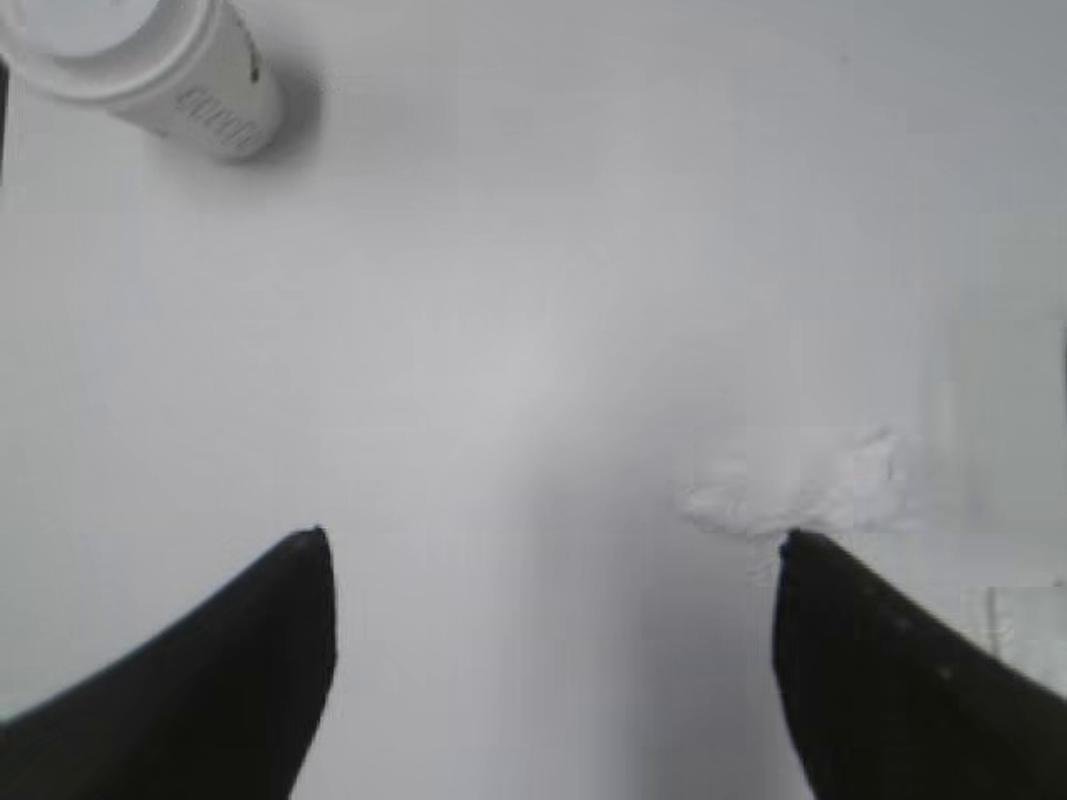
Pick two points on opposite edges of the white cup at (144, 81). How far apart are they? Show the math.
Real size ~ 10.3 cm
Edge pixels: (25, 81), (275, 81)
Size in pixels = 275 - 25 = 250 px
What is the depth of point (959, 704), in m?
0.07
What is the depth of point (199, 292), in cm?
40.0
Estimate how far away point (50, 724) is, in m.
0.07
